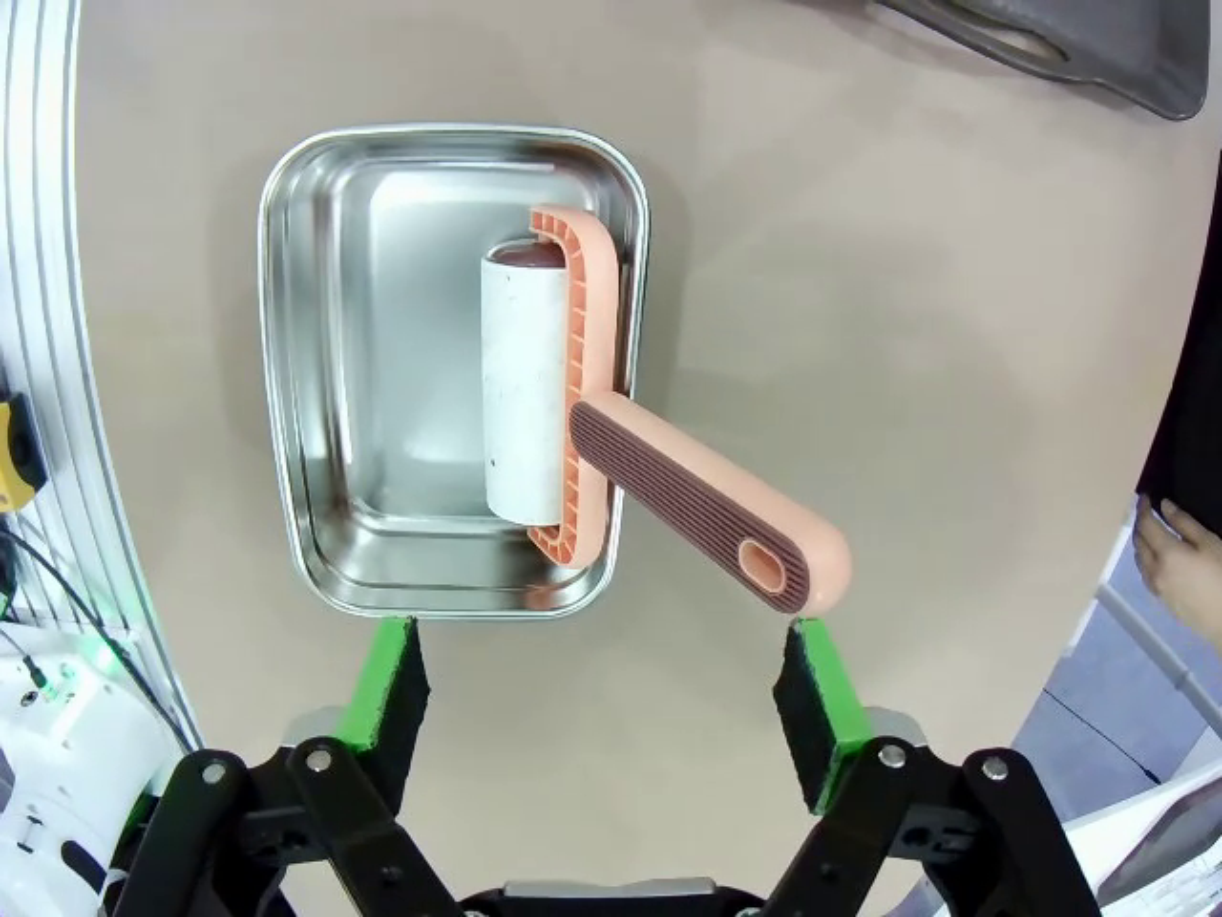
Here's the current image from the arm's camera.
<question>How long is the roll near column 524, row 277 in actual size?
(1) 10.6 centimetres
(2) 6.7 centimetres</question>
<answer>1</answer>
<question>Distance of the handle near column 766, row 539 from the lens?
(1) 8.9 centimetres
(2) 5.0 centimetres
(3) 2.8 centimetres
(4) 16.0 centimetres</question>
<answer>4</answer>
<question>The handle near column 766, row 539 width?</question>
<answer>2.4 centimetres</answer>
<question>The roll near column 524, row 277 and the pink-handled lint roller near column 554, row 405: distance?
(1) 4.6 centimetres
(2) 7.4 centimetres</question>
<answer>1</answer>
